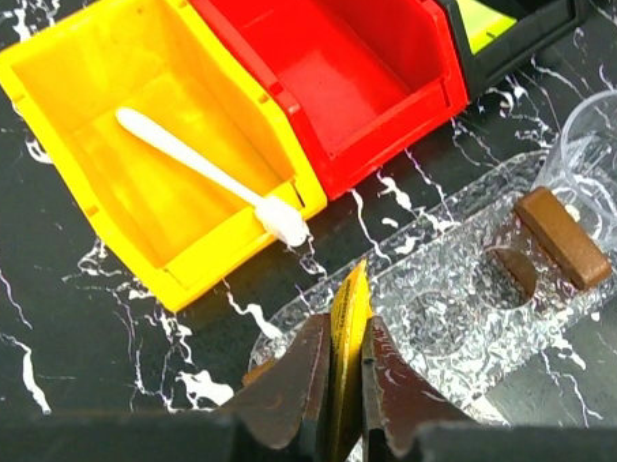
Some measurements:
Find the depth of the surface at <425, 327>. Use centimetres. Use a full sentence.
Relative to the camera, the surface at <425, 327> sits at a depth of 26.9 centimetres.
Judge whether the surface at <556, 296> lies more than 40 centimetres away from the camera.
nope
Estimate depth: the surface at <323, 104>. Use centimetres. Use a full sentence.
From where the picture was taken, the surface at <323, 104> is about 40.1 centimetres away.
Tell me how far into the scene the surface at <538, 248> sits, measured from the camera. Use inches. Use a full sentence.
The distance from the camera to the surface at <538, 248> is 10.9 inches.
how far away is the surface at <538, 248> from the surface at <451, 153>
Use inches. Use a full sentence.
The surface at <451, 153> and the surface at <538, 248> sit about 5.0 inches from each other.
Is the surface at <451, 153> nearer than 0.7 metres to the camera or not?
yep
